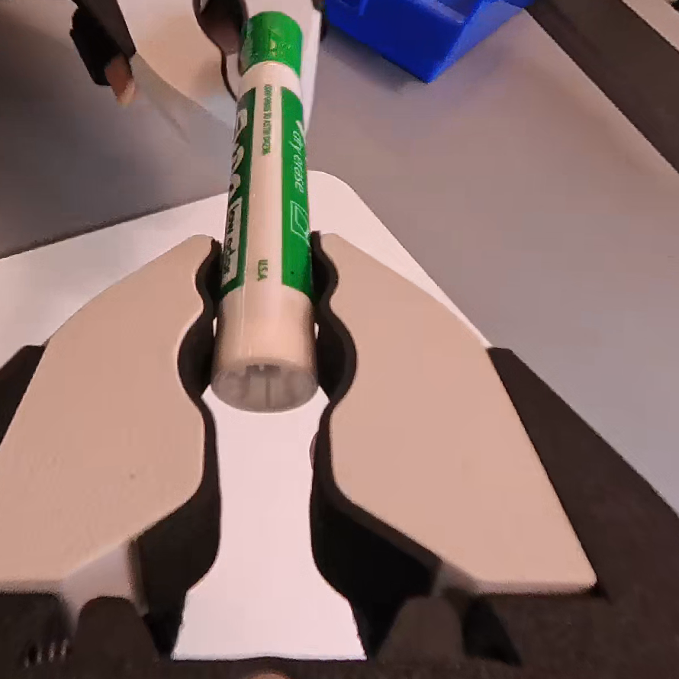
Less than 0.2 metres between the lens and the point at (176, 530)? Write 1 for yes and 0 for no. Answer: 1
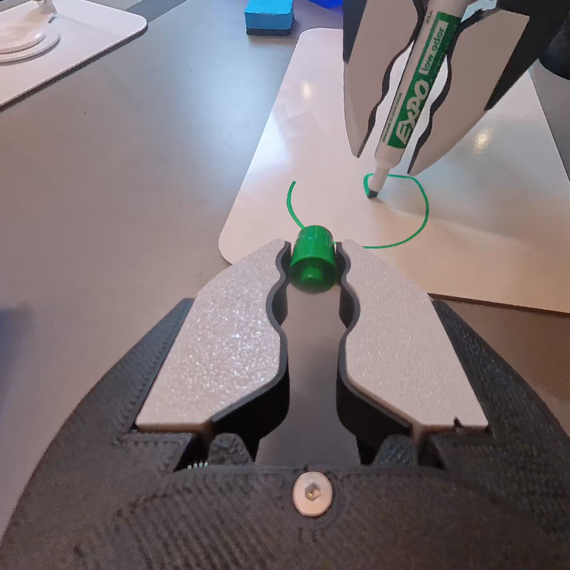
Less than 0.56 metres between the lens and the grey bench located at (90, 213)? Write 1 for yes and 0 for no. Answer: 1
